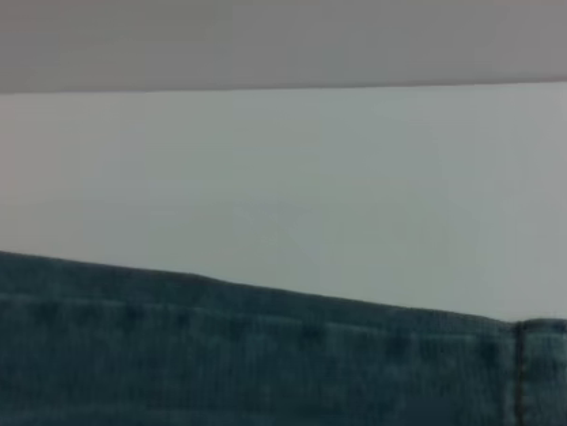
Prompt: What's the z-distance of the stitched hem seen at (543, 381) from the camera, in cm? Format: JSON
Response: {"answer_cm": 24.0}

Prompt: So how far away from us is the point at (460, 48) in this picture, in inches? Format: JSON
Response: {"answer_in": 14.0}

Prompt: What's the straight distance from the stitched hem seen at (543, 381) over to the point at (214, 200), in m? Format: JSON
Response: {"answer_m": 0.149}

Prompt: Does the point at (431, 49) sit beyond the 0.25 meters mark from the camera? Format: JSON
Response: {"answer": true}

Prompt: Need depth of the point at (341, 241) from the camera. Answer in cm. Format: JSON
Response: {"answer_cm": 30.5}

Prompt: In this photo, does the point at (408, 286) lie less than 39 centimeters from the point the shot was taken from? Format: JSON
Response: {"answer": true}

